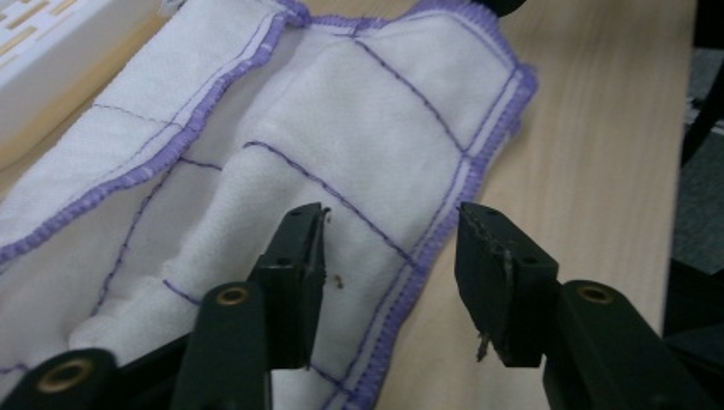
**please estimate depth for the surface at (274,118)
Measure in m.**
It's 0.108 m away.

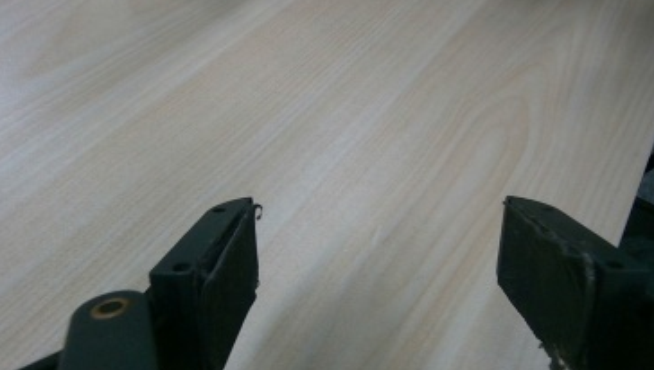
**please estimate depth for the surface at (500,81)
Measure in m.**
It's 0.186 m away.

